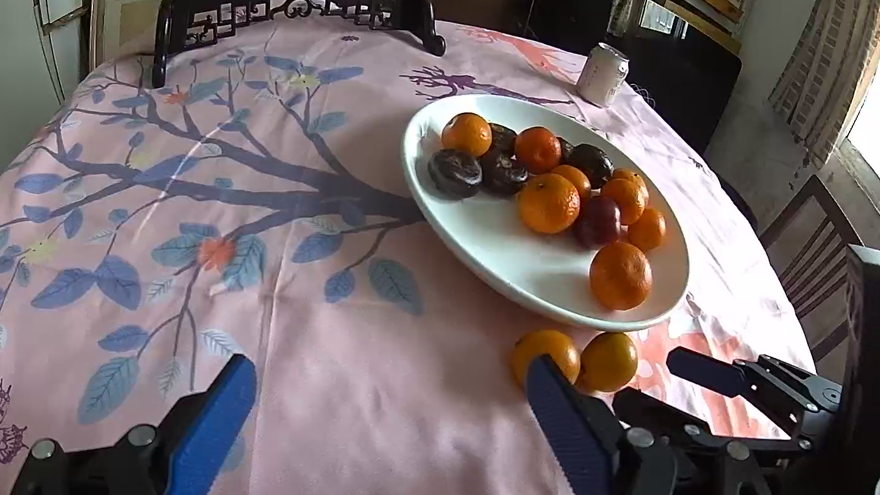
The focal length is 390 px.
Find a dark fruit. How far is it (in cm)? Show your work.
Pixel: (453, 169)
Endpoints: (429, 173), (482, 173)
Apparent span = 482 − 429 = 53 px
Real span ≈ 3.8 cm
Distance from the camera = focal length × real span / apparent span = 390 × 3.8 / 53 = 28.0 cm
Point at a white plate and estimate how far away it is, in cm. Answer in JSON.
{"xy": [541, 271], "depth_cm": 24.5}
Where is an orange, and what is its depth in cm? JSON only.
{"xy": [621, 271], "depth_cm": 21.6}
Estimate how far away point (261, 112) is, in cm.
32.7
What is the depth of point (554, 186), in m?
0.25
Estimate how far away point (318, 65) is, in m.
0.40
